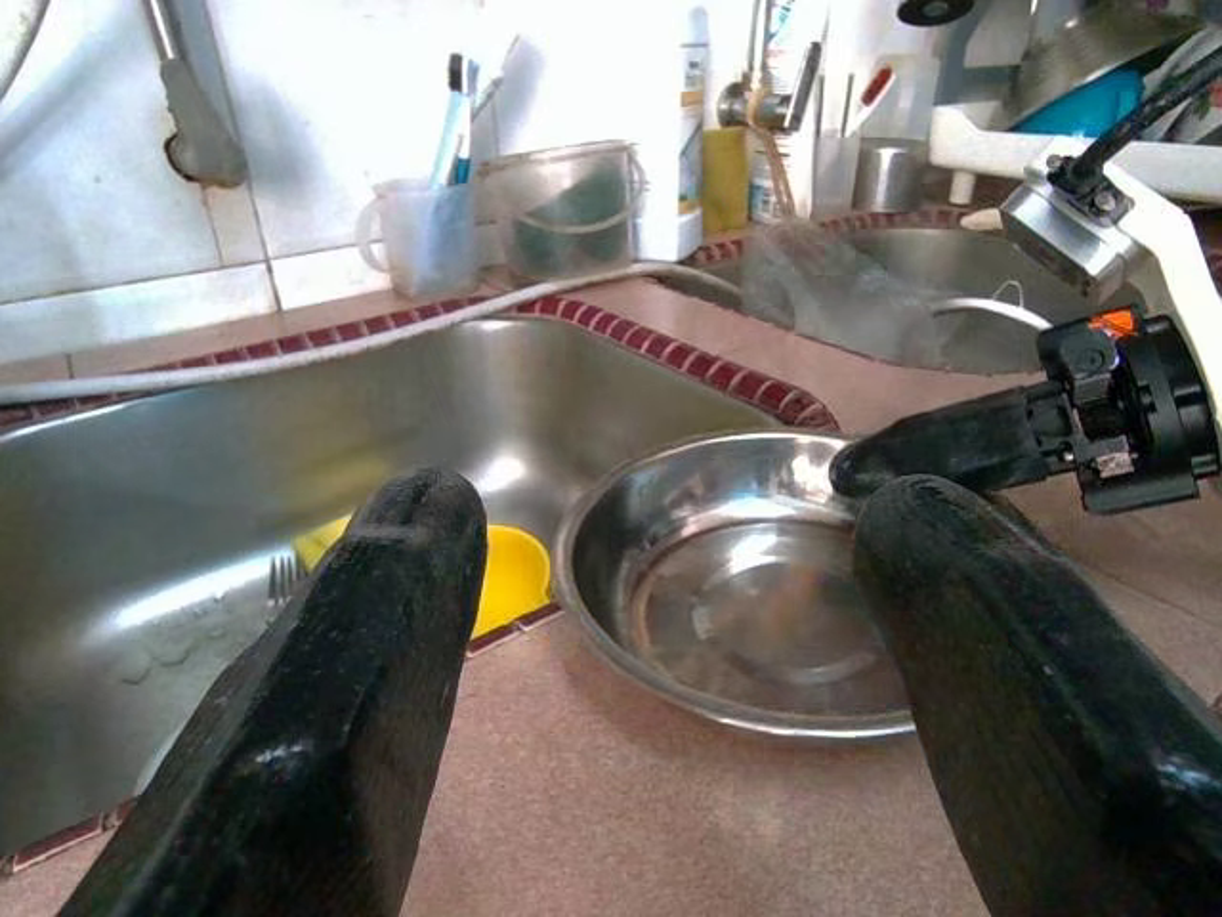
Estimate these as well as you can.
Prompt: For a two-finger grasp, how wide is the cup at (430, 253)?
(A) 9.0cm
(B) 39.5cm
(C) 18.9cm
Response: A

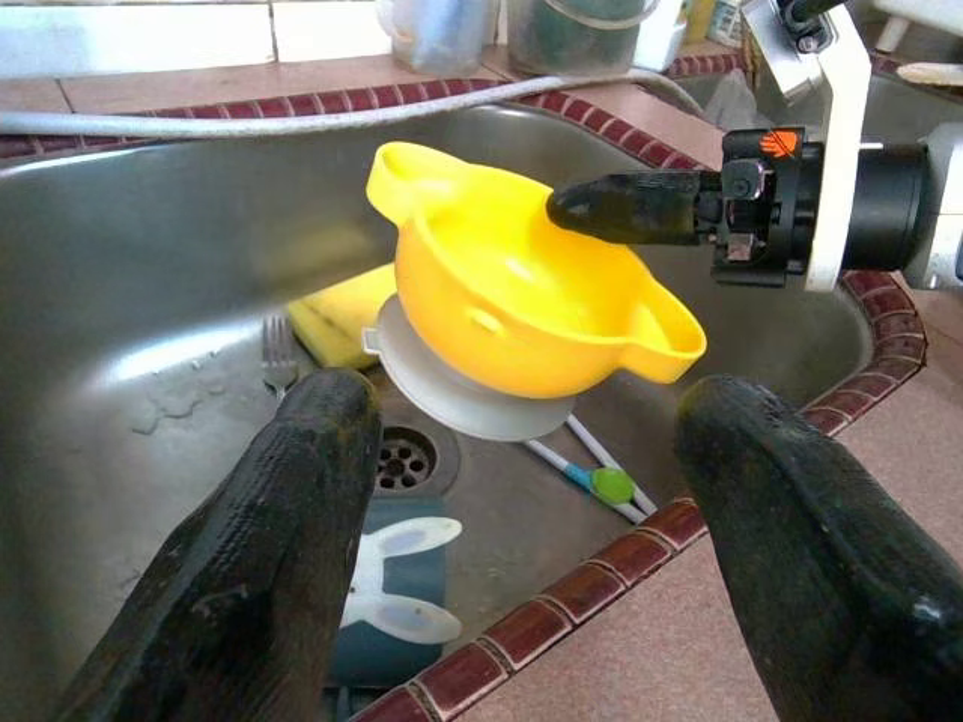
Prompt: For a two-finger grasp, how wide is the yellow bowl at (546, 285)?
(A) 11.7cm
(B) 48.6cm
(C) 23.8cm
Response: A

